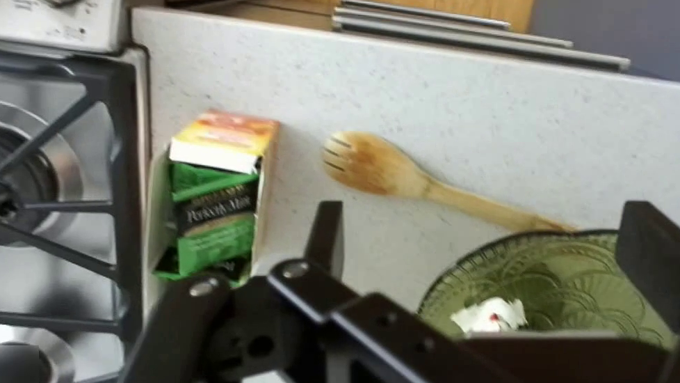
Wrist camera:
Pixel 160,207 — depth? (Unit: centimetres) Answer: 39.7 centimetres
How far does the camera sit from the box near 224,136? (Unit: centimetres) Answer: 42.1 centimetres
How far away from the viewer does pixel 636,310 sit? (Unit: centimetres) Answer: 43.5 centimetres
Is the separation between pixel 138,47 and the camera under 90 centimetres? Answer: yes
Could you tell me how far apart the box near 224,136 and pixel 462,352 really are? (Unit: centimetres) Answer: 36.3 centimetres
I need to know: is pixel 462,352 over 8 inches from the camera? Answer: no
